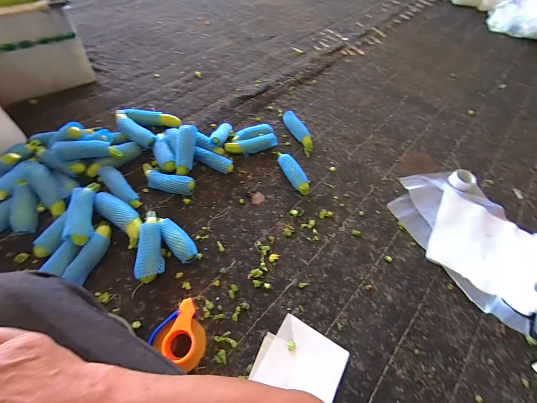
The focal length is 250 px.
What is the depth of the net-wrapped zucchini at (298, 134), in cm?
123.4
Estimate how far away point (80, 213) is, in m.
0.84
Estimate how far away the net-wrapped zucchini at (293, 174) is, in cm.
109.3
